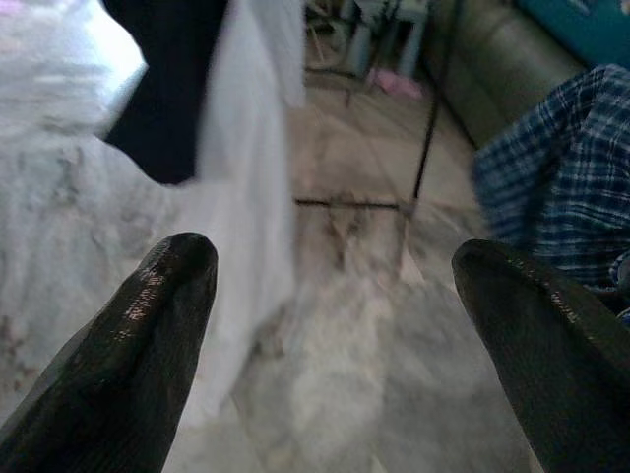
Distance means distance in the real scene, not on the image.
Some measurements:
the point at <440, 352>–the point at <130, 241> distance	78.4 cm.
closer to viewer the point at <584, 83> vs the point at <13, 370>	The point at <584, 83>.
the point at <408, 288> vs the point at <388, 414> depth delta	20.9 cm.
the point at <130, 241> depth estimate	96.4 cm.
viewer distance to the point at <440, 352>	91.5 cm.
